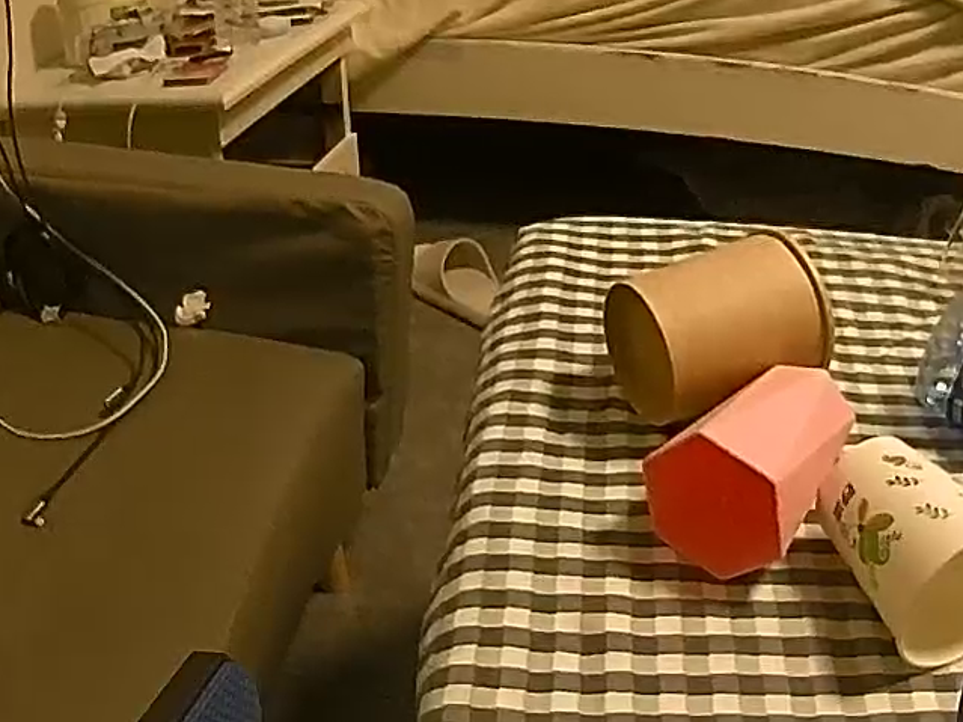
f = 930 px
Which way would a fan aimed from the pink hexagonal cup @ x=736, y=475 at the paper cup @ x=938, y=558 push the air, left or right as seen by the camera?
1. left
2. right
2.
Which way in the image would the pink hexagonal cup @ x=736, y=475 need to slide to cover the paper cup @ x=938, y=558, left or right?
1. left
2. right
2.
